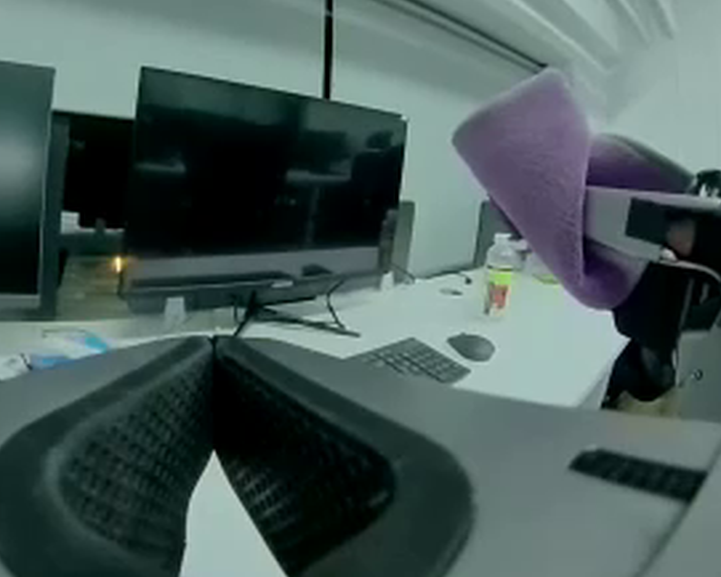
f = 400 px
**Question:** Does pixel (57, 139) fall at a range of less than 30 cm from the camera? Answer yes or no.
**Answer:** no

**Question:** Is pixel (304, 198) less than 200 cm from the camera? Answer yes or no.
**Answer:** yes

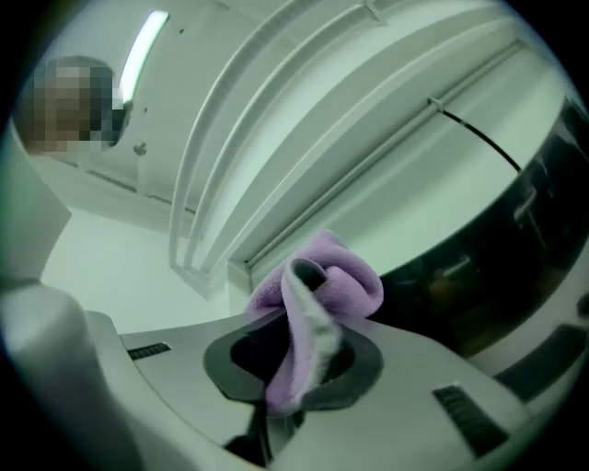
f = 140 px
**Question:** Does pixel (184, 237) fall at a range of less than 100 cm from the camera? Answer yes or no.
**Answer:** no

**Question:** Is pixel (237, 313) less than 50 cm from the camera? Answer yes or no.
**Answer:** no

